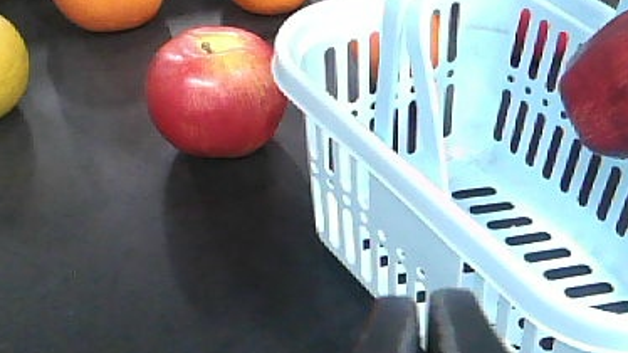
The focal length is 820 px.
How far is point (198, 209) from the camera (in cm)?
55.2
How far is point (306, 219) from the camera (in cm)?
55.3
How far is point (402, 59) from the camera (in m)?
0.374
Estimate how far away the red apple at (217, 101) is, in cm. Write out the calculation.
Real size ≈ 9.2 cm
Edges: (217, 26), (217, 157)
Apparent size = 157 - 26 = 131 px
Depth = focal length · real size / apparent size = 820 · 9.2 / 131 = 57.6 cm
